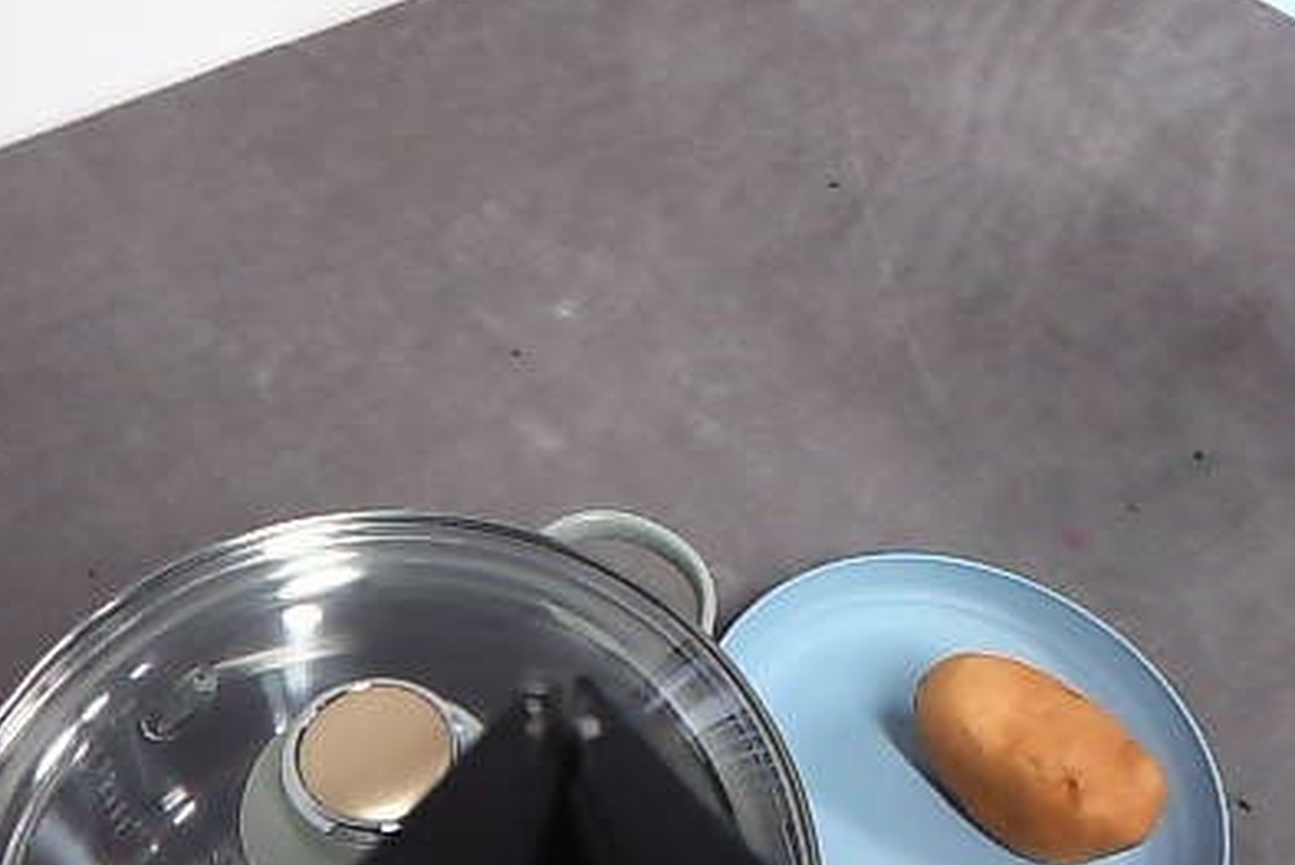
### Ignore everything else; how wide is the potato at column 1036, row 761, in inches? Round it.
About 2in

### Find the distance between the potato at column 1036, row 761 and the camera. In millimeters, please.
About 533mm

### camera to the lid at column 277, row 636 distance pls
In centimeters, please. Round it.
About 48cm

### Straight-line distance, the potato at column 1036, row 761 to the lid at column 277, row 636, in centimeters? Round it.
About 27cm

